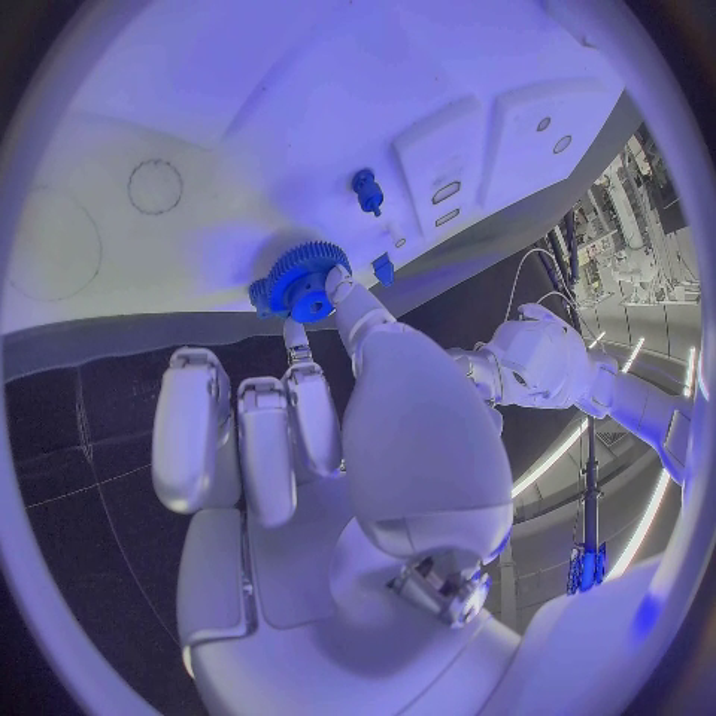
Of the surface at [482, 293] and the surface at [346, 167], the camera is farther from the surface at [482, 293].
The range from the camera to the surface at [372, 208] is 0.10 meters.
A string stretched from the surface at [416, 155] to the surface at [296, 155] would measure 0.06 meters.
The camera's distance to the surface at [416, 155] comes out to 0.09 meters.
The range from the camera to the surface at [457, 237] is 0.23 meters.
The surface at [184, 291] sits 0.10 meters from the camera.
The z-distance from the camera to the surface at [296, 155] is 0.07 meters.
